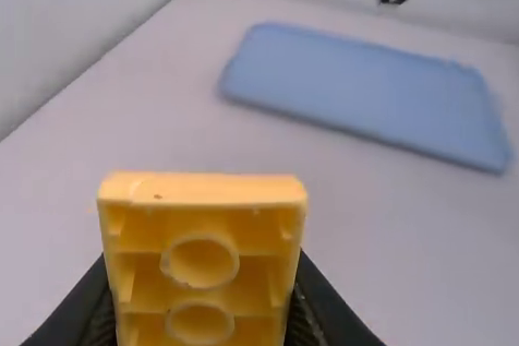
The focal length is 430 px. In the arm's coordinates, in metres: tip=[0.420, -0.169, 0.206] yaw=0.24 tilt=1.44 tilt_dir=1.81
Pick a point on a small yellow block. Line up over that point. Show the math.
Small yellow block: at (202, 247)
Where the gripper would land: below the picture
Error right in the picture ≈ 0.000 m
Error up in the picture ≈ -0.012 m (measured parallel to the ground, though from here the point appears above the landing spot)
Picture right, in the arm's axes = (cos(yaw), sin(yaw)) = (cos(0.24), sin(0.24)) = (0.971, 0.238)
Picture up, in the arm's axes = (-sin(yaw), cos(yaw)) = (-0.238, 0.971)
Move = error right · picture right + error up · picture up = 0.000 · (0.971, 0.238) + (-0.012) · (-0.238, 0.971) = (0.003, -0.012) m
Goal = tip + move = (0.420, -0.169) + (0.003, -0.012) = (0.423, -0.181) m
Distance to move = √(0.003² + (-0.012)²) = 0.012 m
Lined up already (within 0.02 m)? 0.012 < 0.02, so yes
